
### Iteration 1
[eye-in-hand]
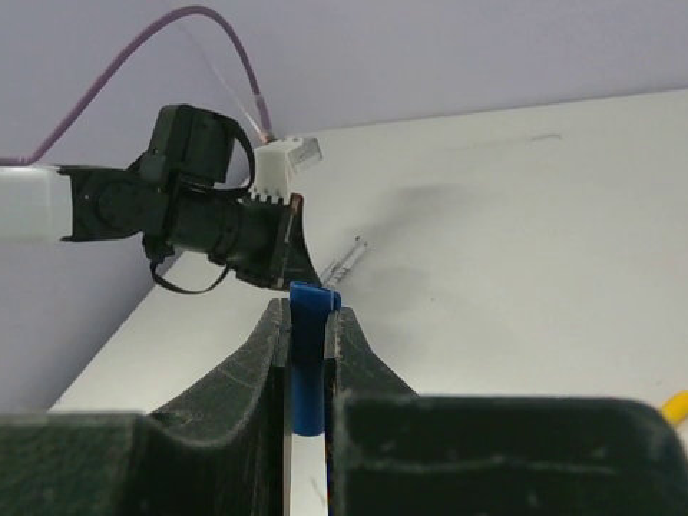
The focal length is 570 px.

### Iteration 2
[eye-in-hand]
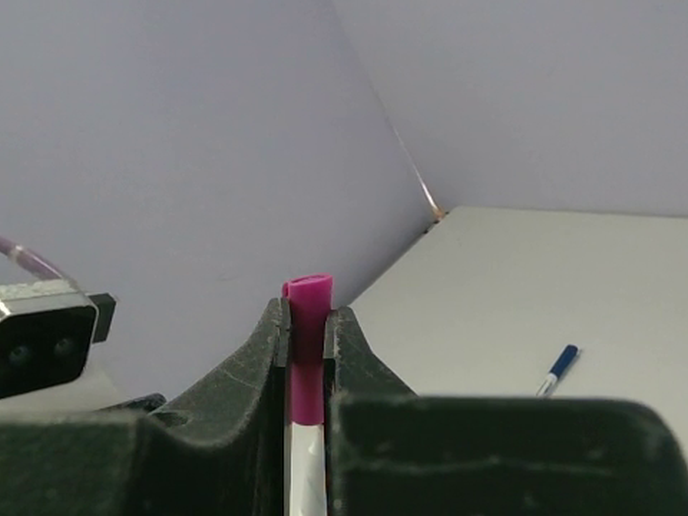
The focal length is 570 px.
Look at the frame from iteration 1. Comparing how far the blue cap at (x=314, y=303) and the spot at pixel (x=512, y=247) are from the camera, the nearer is the blue cap at (x=314, y=303).
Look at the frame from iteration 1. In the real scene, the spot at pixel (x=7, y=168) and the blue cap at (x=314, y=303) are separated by 35.0 cm, point to point.
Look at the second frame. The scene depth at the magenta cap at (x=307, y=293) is 13.9 cm.
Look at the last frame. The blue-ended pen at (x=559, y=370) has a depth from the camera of 57.0 cm.
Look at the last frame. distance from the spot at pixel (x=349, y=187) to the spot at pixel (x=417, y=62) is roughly 22.1 cm
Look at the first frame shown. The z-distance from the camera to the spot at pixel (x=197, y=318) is 72.0 cm.
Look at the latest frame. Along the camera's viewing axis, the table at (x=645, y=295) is 60.6 cm out.
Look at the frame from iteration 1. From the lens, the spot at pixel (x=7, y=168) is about 39.4 cm away.
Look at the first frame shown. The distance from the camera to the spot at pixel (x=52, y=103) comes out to 75.6 cm.
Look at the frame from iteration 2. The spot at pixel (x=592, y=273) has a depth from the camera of 67.9 cm.
